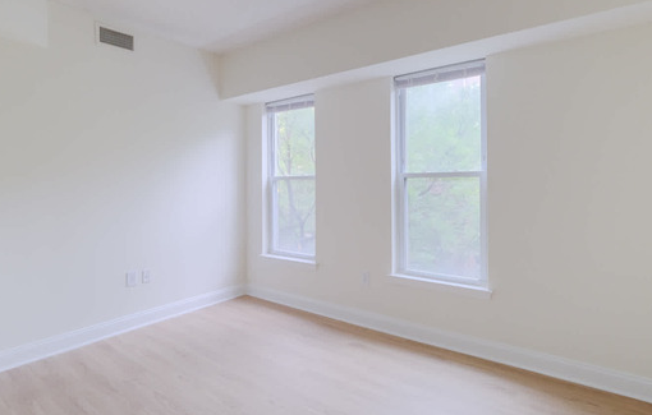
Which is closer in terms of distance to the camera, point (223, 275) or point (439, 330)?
point (439, 330)

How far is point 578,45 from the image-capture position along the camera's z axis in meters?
2.66

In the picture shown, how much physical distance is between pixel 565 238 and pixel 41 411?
11.5 feet

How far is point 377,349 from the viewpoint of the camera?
3188 mm

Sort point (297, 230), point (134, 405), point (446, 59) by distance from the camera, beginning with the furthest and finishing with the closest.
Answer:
point (297, 230)
point (446, 59)
point (134, 405)

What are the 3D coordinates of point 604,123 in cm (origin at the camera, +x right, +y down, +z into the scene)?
(178, -54, 258)

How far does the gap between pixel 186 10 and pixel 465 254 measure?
3105 mm

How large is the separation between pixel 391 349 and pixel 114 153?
2.96 meters

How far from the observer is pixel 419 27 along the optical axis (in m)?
3.01

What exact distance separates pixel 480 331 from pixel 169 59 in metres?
3.80

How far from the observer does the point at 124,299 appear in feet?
11.8

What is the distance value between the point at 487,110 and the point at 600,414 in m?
2.11

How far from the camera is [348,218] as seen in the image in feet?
12.8

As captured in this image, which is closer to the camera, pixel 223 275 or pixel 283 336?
pixel 283 336

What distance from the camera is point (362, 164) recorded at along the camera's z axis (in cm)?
375

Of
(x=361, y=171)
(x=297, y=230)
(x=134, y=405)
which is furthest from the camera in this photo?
(x=297, y=230)

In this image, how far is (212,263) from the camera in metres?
4.42

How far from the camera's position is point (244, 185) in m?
4.84

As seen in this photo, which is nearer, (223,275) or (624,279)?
(624,279)

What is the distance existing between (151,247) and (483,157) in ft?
10.3

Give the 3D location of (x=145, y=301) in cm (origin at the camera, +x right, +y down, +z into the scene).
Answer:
(-177, 93, 374)

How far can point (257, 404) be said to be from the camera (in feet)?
7.67

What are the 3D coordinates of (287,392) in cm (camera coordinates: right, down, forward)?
(-25, 121, 248)
